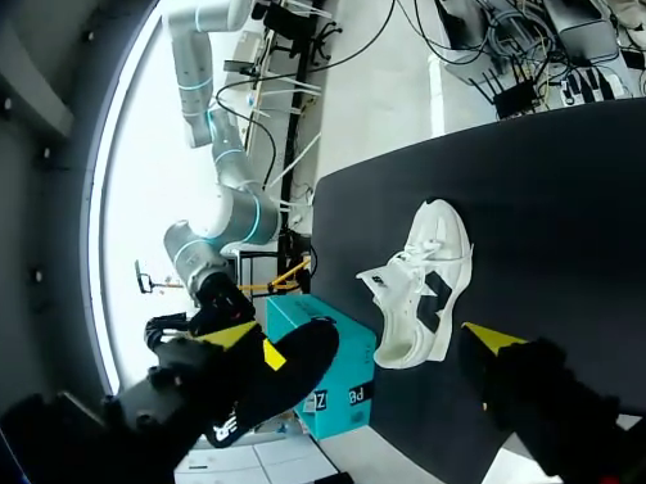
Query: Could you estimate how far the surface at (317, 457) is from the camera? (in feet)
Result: Approximately 8.4ft
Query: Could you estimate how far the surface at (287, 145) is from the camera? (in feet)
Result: Approximately 11.7ft
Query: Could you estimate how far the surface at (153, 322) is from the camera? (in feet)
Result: Approximately 7.2ft
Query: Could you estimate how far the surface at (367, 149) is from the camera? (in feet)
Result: Approximately 6.5ft
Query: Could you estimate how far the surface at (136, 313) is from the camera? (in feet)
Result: Approximately 8.8ft
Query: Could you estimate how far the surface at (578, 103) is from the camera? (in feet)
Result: Approximately 1.7ft
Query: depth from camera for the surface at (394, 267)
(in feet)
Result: Approximately 1.3ft
